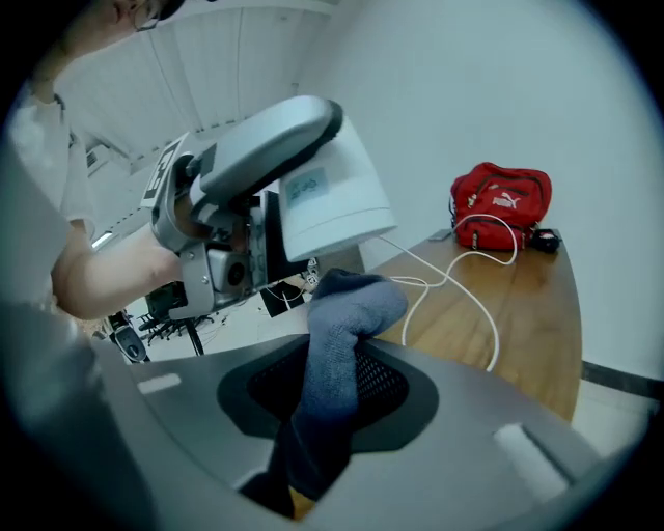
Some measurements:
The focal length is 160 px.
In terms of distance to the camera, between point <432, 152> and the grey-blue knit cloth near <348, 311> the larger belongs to point <432, 152>.
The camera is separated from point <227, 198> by 3.1 inches.
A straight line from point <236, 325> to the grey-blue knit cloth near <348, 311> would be 111.5 inches long.
